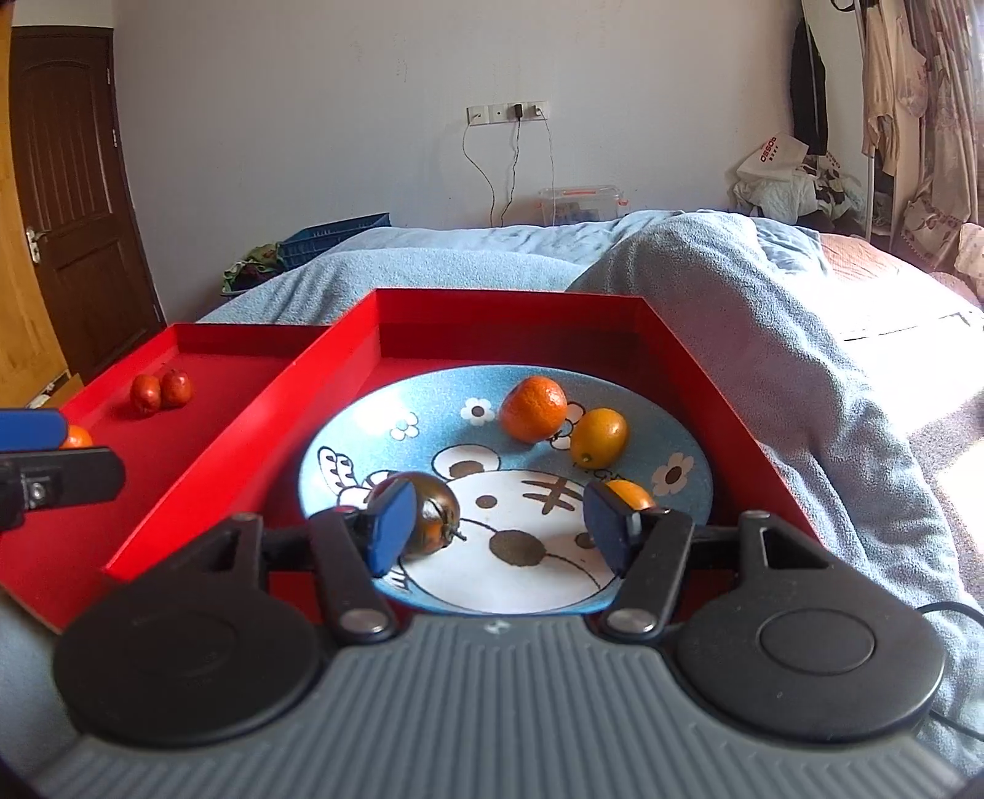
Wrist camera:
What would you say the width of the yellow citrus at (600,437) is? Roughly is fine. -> Side to side, the width of the yellow citrus at (600,437) is about 31 millimetres.
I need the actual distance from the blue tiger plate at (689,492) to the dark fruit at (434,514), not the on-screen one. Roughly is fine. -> Going straight from the blue tiger plate at (689,492) to the dark fruit at (434,514) covers 120 millimetres.
